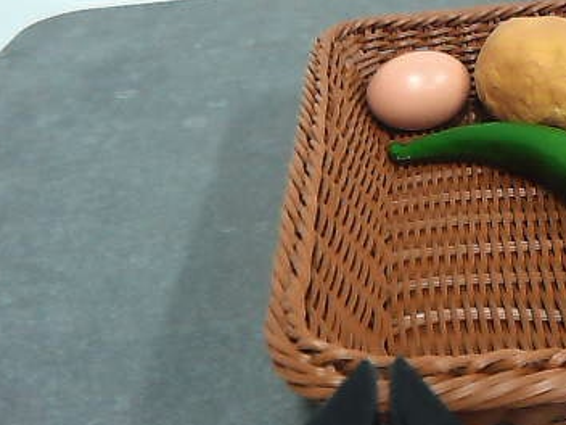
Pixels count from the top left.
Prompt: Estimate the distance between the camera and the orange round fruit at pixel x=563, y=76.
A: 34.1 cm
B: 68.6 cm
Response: A

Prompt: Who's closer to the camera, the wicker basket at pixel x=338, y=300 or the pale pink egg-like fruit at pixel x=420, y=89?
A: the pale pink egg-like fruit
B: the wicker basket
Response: B

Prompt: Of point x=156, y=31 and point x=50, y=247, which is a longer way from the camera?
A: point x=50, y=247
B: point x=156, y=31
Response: B

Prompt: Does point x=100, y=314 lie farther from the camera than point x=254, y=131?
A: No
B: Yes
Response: A

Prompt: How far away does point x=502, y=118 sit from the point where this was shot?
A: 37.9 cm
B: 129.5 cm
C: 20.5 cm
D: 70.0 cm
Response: A

